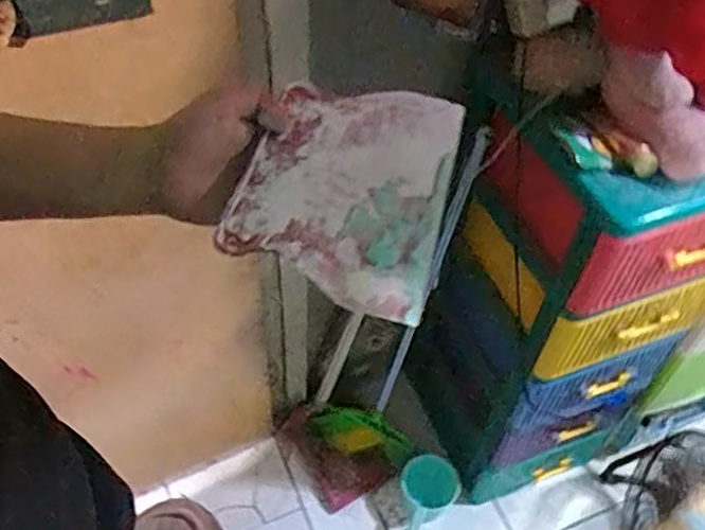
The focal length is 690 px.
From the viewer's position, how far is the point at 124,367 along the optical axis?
4.377 ft

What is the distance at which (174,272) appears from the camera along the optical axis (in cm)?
123.1

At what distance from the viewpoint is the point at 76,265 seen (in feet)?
3.756

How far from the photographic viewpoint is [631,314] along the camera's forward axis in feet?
4.078

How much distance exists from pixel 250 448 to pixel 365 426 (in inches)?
12.79

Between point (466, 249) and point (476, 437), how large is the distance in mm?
516

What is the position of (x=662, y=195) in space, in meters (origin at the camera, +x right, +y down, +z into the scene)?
(0.456, -0.102, 1.013)

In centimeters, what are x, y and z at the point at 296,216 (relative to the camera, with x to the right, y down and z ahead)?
(-3.8, -3.3, 47.6)

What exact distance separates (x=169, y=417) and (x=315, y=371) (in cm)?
46.6

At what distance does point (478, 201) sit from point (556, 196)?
0.194 m

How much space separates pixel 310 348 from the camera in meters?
1.804

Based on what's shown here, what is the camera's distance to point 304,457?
187.9cm

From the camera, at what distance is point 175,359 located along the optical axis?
4.631ft

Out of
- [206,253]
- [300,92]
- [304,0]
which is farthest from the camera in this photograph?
[206,253]

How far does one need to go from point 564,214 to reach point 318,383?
971 mm

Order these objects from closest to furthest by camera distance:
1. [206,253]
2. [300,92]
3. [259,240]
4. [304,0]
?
[259,240], [300,92], [304,0], [206,253]

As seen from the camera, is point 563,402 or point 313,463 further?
point 313,463

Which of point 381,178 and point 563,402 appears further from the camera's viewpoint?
point 563,402

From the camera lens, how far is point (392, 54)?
3.971ft

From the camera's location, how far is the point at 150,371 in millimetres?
1385

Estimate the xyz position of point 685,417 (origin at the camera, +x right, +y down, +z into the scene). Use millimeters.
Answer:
(970, 443, 2005)

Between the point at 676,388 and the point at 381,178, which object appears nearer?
the point at 381,178

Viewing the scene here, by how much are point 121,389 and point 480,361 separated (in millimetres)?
802
